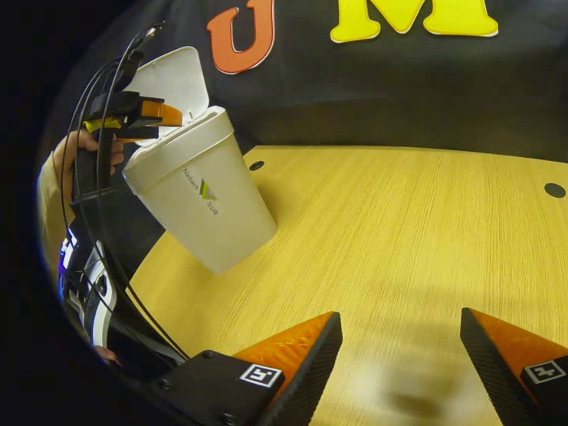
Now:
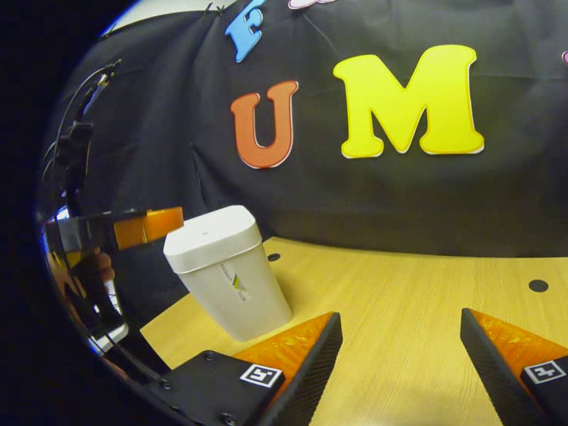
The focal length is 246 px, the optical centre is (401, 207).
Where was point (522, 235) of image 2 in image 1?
[536, 134]
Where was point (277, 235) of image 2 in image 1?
[260, 143]
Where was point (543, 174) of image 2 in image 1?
[562, 70]
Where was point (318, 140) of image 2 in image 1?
[303, 33]
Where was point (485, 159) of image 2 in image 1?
[499, 44]
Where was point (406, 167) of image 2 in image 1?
[406, 50]
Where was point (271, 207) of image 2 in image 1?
[250, 110]
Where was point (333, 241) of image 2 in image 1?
[321, 142]
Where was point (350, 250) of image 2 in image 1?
[341, 150]
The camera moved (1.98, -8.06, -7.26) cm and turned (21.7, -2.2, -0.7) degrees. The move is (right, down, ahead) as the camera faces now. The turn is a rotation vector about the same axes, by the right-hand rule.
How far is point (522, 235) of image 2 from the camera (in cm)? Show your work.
Match in image 1: (536, 134)
Lens distortion: too large to triangulate
Depth: about 59.8 cm
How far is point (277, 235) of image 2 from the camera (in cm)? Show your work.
Match in image 1: (260, 143)
Lens distortion: too large to triangulate
Depth: about 84.3 cm
